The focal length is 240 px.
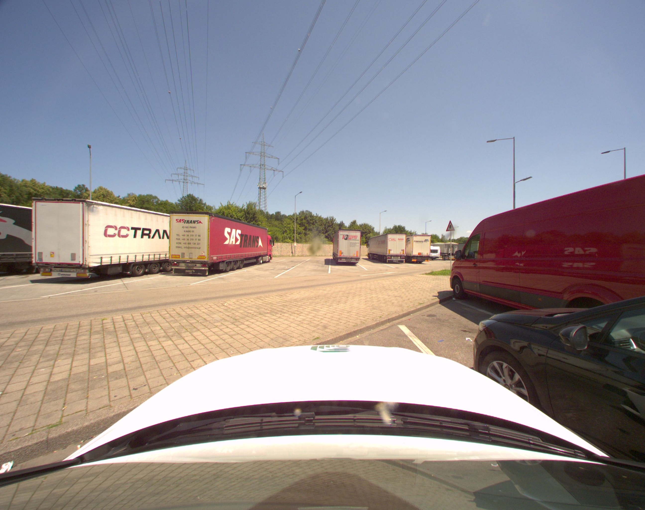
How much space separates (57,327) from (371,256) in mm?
41156

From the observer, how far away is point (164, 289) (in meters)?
10.5

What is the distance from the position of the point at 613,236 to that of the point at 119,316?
887 centimetres

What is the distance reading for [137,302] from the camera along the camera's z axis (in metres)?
7.49

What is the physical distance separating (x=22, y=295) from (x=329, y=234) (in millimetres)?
52164

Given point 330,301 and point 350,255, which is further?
point 350,255

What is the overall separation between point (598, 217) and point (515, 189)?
24.1 metres

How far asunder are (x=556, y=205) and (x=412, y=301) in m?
3.99

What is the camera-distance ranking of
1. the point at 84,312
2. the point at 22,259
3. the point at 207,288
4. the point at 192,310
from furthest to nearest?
the point at 22,259 > the point at 207,288 > the point at 84,312 > the point at 192,310

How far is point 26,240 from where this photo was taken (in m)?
14.2

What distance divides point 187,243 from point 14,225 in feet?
30.0

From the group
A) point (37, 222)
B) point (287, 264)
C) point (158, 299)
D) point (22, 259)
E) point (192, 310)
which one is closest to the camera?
point (192, 310)

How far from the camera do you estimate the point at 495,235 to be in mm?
6078

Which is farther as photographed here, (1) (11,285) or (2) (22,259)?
(2) (22,259)

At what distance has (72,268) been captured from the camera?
1252 centimetres

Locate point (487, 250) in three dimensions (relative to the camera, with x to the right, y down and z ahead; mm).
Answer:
(4246, -77, 6395)

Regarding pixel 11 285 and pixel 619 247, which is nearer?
pixel 619 247

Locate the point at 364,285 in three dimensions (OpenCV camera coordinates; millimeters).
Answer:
(1596, 1342, 10306)

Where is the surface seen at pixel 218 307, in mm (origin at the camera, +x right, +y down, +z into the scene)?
(-2809, 1374, 6256)

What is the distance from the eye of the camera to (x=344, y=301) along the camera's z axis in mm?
7054

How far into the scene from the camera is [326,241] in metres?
58.1

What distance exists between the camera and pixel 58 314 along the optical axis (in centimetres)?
606

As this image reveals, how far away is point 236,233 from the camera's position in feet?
63.3
